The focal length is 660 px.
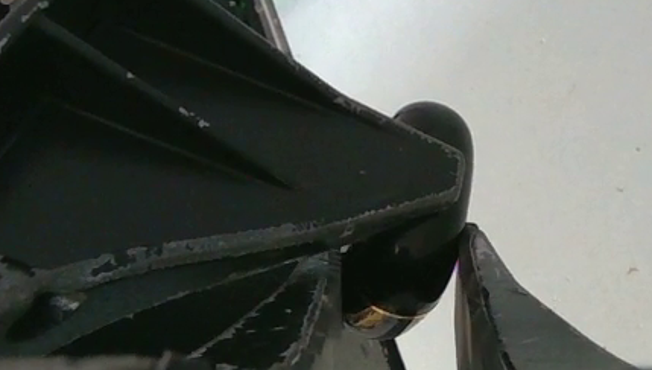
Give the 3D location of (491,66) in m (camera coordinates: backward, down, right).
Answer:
(-0.335, -0.063, 0.088)

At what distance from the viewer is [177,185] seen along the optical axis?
113mm

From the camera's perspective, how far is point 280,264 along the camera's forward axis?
0.372ft

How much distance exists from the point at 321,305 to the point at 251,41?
54 mm

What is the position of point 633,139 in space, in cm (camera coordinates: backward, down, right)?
(-27.4, -2.0, 13.6)

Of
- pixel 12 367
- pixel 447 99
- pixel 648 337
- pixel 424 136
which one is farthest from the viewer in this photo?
pixel 447 99

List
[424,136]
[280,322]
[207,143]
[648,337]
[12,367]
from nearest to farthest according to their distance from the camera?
1. [12,367]
2. [280,322]
3. [207,143]
4. [424,136]
5. [648,337]

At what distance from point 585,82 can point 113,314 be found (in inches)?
9.99

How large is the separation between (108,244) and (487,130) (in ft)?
0.865

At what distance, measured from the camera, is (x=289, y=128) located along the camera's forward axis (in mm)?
125

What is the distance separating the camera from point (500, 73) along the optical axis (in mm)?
331

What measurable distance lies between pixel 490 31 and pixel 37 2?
0.876ft

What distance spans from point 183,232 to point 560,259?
23.9 cm

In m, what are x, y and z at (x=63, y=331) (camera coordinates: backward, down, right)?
(-0.097, 0.020, -0.036)

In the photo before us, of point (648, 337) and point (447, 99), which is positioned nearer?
point (648, 337)

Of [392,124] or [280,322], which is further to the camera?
[392,124]

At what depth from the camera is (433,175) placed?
0.131 meters

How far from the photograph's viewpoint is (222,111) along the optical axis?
12.3 centimetres

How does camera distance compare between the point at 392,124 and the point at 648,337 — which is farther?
the point at 648,337

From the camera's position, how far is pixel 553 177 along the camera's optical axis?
0.306m

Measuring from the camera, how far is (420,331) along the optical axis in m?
0.377

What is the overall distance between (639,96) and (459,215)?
181 millimetres

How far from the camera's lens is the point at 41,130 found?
0.112 m
